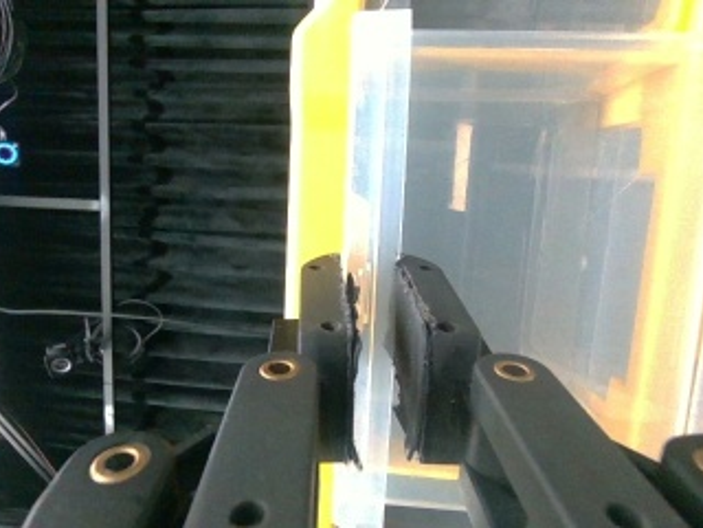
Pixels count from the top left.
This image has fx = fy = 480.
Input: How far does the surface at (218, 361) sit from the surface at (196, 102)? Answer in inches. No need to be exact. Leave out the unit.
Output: 44
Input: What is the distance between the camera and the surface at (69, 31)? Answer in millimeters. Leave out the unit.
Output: 1919
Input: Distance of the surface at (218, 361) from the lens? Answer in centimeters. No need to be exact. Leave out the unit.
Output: 206
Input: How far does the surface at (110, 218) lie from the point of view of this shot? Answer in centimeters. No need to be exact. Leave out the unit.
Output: 202
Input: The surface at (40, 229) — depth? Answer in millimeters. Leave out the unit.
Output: 2026
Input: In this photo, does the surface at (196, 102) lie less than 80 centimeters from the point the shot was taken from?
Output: No
